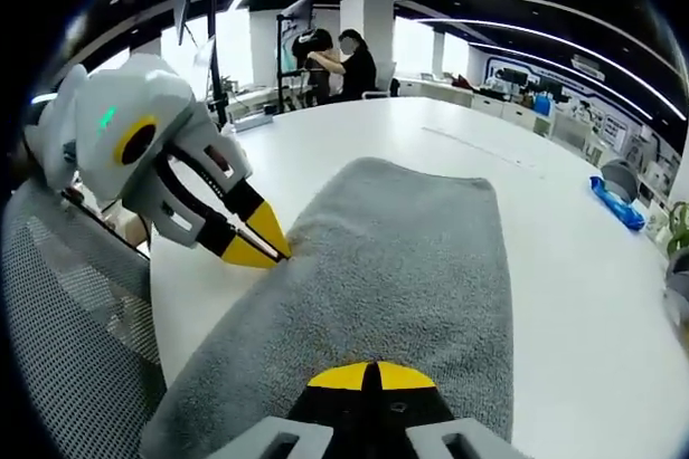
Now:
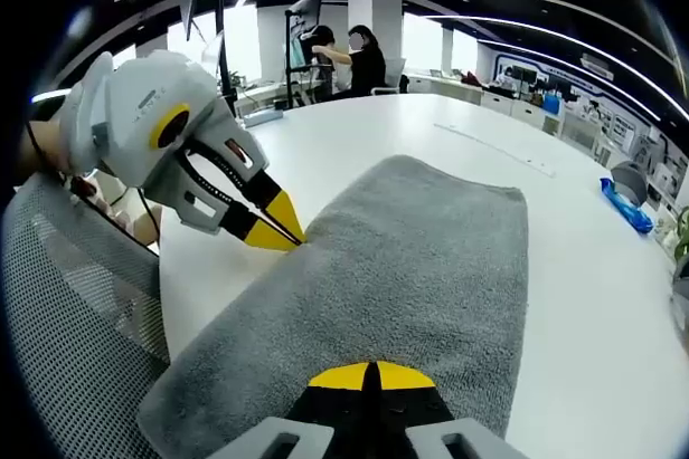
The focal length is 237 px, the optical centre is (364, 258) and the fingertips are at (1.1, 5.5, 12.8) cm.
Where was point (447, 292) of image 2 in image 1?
[434, 285]
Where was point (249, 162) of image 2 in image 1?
[230, 171]
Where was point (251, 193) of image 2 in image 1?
[232, 204]
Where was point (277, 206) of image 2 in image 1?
[259, 218]
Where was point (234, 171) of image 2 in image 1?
[213, 180]
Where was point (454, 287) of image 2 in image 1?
[440, 280]
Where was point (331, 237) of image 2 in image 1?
[311, 243]
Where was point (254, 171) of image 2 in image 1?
[234, 181]
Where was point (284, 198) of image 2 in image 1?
[267, 209]
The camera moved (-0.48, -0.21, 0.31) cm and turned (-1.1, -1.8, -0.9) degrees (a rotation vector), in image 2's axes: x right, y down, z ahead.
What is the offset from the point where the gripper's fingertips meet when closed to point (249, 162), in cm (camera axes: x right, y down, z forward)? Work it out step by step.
In image 1: (230, 171)
Lens distortion: too large to triangulate
Depth by eye ≈ 14.8 cm
Right of the camera ≈ -8.4 cm
Down from the camera ≈ -7.0 cm
From the fingertips = (right, down, depth) − fingertips = (-8.4, -7.0, 14.8) − (1.1, 5.5, 12.8) = (-9.5, -12.5, 2.0) cm
Between the fingers? no
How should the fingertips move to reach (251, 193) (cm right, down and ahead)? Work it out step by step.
In image 1: (232, 204)
Lens distortion: too large to triangulate
Depth by eye ≈ 15.3 cm
Right of the camera ≈ -8.2 cm
Down from the camera ≈ -4.7 cm
From the fingertips = (right, down, depth) − fingertips = (-8.2, -4.7, 15.3) − (1.1, 5.5, 12.8) = (-9.3, -10.2, 2.5) cm
Between the fingers? no
